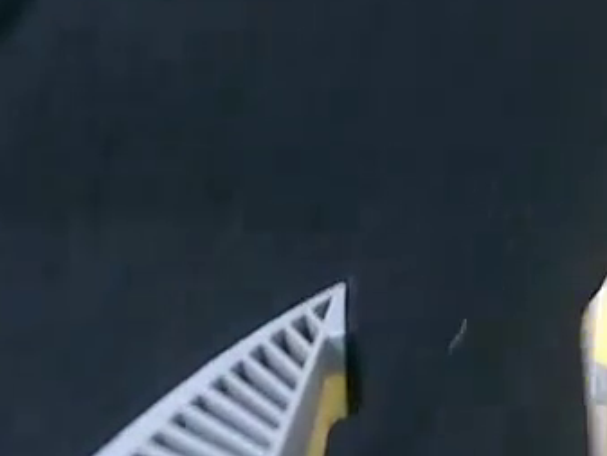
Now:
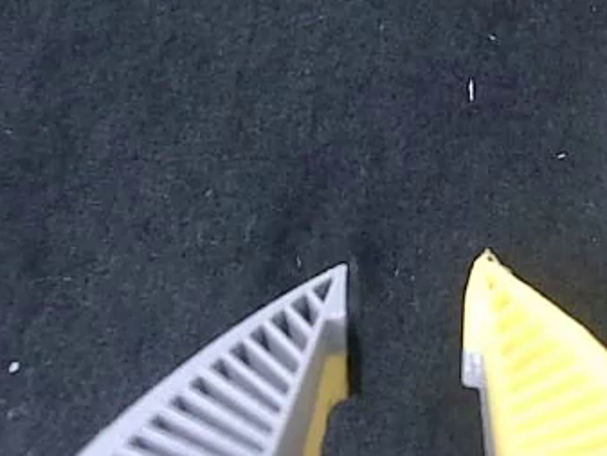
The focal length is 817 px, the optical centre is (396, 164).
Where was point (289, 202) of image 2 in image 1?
hidden
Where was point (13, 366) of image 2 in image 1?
out of view
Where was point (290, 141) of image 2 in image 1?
hidden
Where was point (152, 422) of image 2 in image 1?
on the gripper
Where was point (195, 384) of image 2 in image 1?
on the gripper
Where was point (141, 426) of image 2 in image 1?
on the gripper
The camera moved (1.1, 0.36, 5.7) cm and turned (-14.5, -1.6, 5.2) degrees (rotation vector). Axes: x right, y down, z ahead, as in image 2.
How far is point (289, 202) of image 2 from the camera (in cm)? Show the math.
Match in image 1: hidden, so can't triangulate
Estimated depth ≈ 17.6 cm
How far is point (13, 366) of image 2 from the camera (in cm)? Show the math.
Match in image 1: out of view, so can't triangulate
Estimated depth ≈ 16.9 cm
